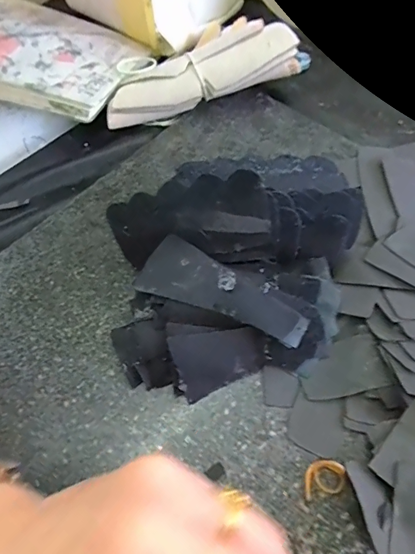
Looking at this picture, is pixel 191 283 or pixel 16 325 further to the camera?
pixel 16 325

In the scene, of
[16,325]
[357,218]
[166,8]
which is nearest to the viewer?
[357,218]

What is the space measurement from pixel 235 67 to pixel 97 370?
280mm

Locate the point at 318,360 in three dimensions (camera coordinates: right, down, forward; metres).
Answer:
(0.072, 0.054, 0.265)

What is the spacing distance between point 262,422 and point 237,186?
5.71 inches

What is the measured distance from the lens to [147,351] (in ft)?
0.847

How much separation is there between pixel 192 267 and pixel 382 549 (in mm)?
176

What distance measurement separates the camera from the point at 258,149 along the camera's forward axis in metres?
0.365

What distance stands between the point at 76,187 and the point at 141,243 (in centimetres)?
13.2

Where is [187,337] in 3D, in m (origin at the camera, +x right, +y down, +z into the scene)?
(-0.012, 0.037, 0.249)

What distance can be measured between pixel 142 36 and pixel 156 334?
1.142 feet

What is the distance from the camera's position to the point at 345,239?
26.2cm

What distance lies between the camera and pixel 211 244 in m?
0.268

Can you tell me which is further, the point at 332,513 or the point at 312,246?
the point at 312,246

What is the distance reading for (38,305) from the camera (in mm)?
295

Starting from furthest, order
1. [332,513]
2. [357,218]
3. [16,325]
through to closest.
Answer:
[16,325] → [357,218] → [332,513]

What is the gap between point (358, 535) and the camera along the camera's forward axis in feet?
0.732

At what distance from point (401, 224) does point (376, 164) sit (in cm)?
6.5

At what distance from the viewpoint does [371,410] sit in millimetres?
251

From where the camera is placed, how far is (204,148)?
14.59 inches

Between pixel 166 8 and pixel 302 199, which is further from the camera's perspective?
pixel 166 8

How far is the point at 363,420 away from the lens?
0.815 ft

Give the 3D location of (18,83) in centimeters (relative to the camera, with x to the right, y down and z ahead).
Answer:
(-17.2, -17.6, 37.3)
